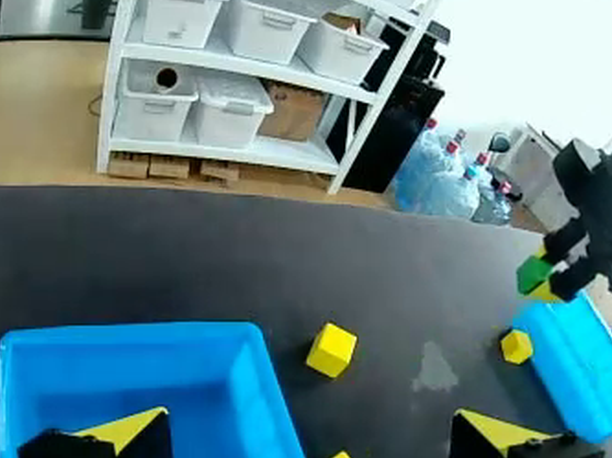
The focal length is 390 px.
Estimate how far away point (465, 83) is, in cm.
216.1
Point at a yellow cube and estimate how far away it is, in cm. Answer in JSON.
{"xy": [331, 354], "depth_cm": 31.7}
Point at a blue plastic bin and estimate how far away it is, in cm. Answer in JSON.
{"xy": [583, 396], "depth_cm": 38.4}
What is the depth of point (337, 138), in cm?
181.7
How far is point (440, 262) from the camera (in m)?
0.54
